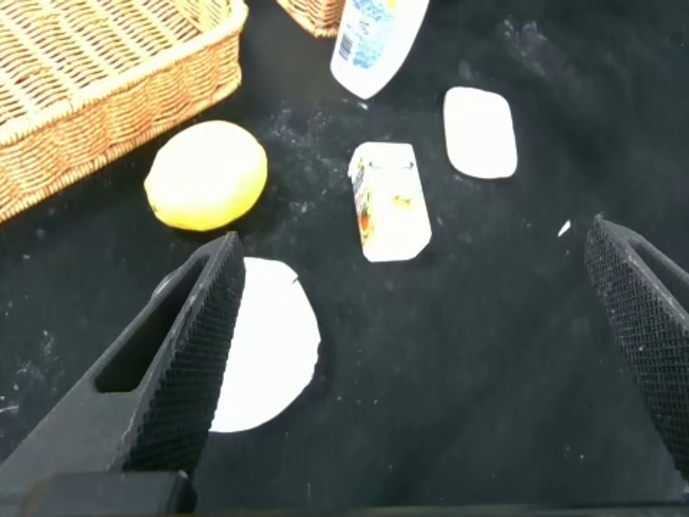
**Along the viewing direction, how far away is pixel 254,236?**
337 millimeters

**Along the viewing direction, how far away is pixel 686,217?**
441 millimeters

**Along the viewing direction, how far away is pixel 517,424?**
323 millimeters

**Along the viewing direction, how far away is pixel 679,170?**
465 millimeters

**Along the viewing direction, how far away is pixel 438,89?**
433 millimeters

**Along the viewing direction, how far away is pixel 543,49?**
491 millimeters

